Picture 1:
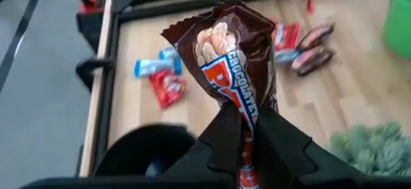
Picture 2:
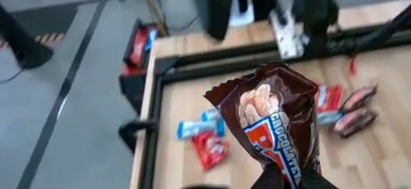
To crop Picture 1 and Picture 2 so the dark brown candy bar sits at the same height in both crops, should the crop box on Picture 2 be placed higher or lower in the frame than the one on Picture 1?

lower

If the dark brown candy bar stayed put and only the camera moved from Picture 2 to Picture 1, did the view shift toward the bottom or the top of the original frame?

the bottom

